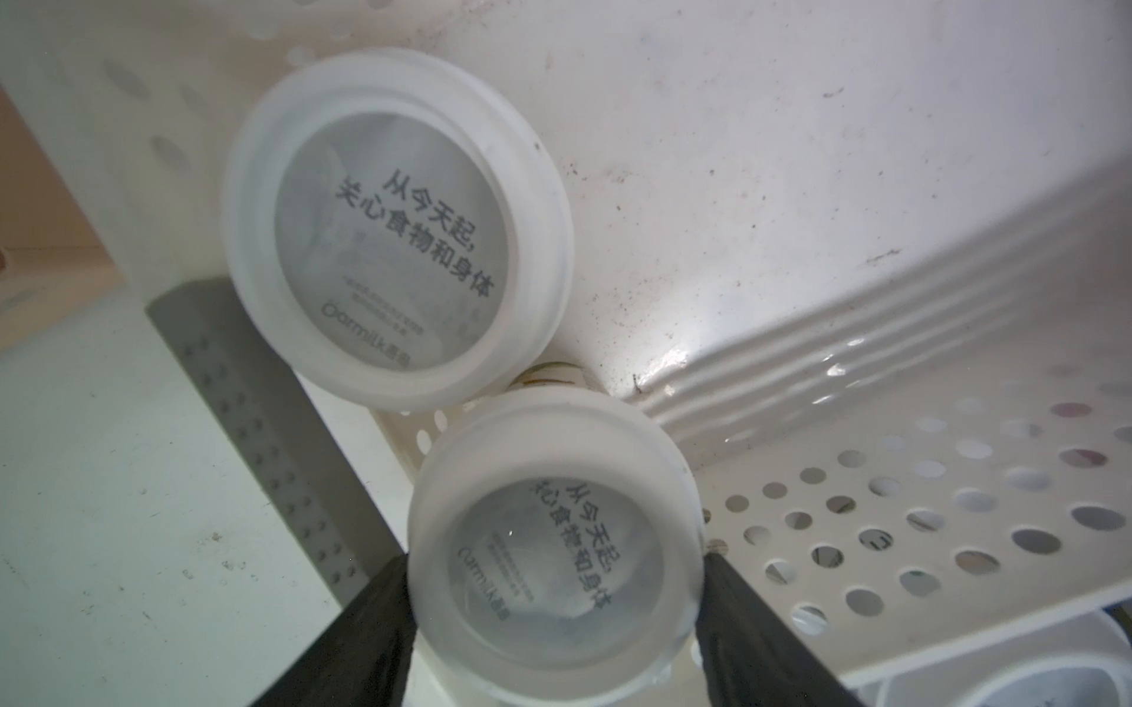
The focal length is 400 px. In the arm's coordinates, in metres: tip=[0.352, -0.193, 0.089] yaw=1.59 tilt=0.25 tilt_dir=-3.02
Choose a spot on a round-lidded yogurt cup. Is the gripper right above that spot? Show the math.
Round-lidded yogurt cup: pixel (553, 544)
Where the gripper would land: (559, 572)
Gap right in the image ≈ -0.001 m
Gap up in the image ≈ 0.012 m
Image right, in the arm's axes = (cos(yaw), sin(yaw)) = (cos(1.59), sin(1.59)) = (-0.019, 1.000)
Image up, in the arm's axes = (-sin(yaw), cos(yaw)) = (-1.000, -0.019)
Move = gap right × image right + gap up × image up = -0.001 × (-0.019, 1.000) + 0.012 × (-1.000, -0.019) = (-0.012, -0.001) m
New position = tip + move = (0.352, -0.193) + (-0.012, -0.001) = (0.340, -0.194) m
Length of the move = √((-0.012)² + (-0.001)²) = 0.012 m
Lined up (within 0.02 m)? 0.012 < 0.02, so yes
